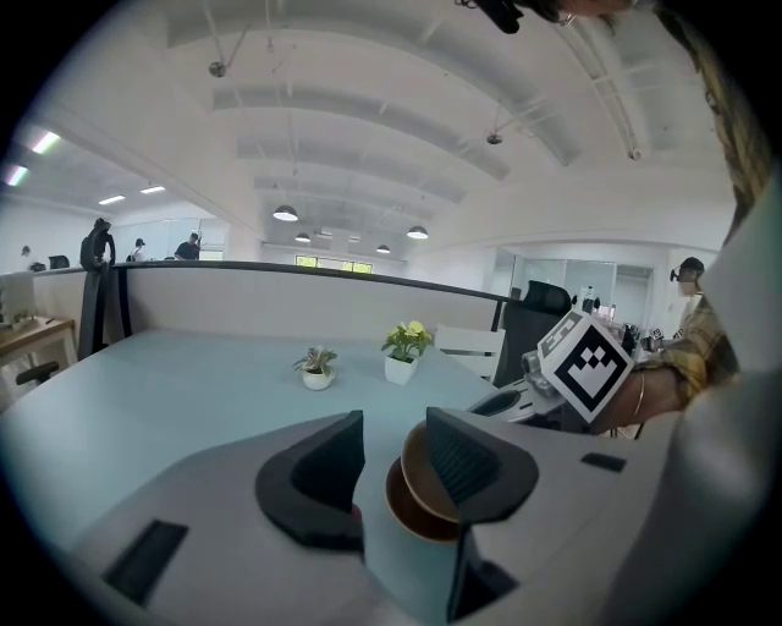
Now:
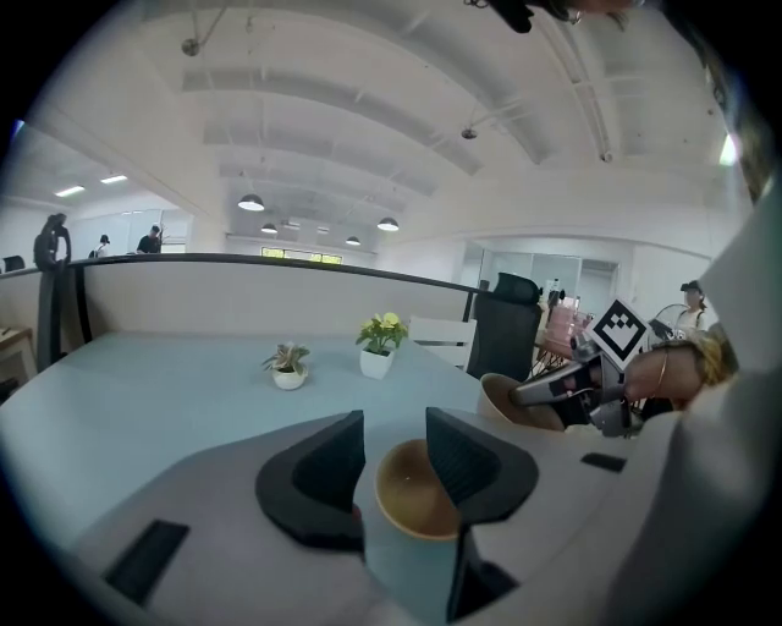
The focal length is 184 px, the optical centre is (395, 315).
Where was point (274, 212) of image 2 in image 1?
[307, 222]
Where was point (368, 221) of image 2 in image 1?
[398, 230]
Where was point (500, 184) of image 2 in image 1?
[529, 188]
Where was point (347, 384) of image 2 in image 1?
[371, 388]
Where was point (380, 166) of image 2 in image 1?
[408, 176]
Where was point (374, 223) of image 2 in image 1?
[404, 231]
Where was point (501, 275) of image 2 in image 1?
[531, 283]
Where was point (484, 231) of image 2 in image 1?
[514, 237]
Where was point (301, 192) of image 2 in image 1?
[332, 203]
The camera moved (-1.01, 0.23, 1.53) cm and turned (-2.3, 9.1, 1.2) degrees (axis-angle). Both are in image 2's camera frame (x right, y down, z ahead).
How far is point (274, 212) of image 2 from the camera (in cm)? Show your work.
Same point in image 1: (307, 222)
Lens distortion: too large to triangulate
Depth ~ 428.3 cm
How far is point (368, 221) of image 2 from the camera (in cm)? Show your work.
Same point in image 1: (398, 230)
Lens distortion: small
Corrected for the turn = (398, 230) rotated by (2.3, -9.1, -1.2) degrees = (366, 220)
Shift in x = 366 - 368 = -2 px, too small to triangulate
Depth ~ 519.7 cm
